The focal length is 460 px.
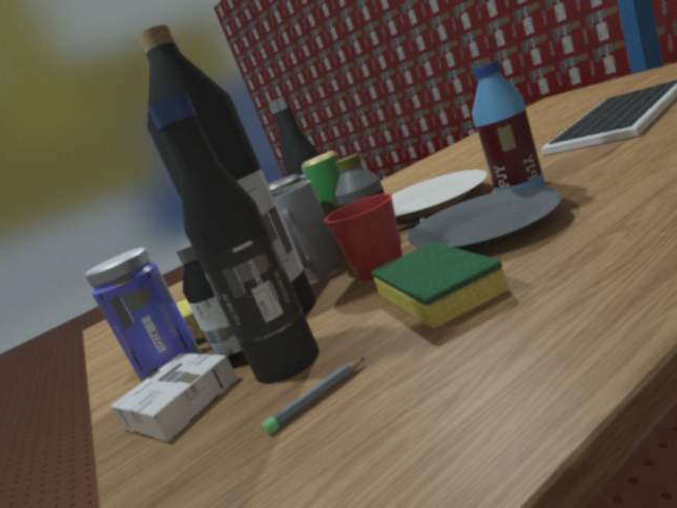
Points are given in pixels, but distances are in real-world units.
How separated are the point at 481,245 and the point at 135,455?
14.19 inches

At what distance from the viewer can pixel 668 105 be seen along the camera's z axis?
743 mm

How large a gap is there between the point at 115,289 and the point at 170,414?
13.2 cm

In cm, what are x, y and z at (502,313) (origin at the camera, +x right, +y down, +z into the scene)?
(12.1, 4.4, 34.6)

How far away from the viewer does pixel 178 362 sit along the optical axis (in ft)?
1.379

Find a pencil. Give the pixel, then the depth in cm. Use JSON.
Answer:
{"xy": [310, 397], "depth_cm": 32.2}

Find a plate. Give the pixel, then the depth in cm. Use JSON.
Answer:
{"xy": [435, 194], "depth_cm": 75.8}

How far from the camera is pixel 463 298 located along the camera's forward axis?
36.1cm

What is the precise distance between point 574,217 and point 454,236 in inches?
4.80

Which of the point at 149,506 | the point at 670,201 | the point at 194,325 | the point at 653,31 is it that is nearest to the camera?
the point at 149,506

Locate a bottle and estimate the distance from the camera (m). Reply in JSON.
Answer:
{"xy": [505, 131], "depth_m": 0.572}

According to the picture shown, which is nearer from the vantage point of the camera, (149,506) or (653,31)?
(149,506)

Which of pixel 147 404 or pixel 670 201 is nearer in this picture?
pixel 147 404

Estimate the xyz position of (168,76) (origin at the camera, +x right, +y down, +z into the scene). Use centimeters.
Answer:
(-15.7, -16.3, 42.1)

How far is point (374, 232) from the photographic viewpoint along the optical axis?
48.4 cm

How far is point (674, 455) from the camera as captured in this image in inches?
34.99

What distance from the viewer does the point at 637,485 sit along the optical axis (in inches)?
33.84

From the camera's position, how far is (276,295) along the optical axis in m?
0.359

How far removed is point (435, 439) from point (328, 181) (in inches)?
16.75

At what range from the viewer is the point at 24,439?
2051 mm
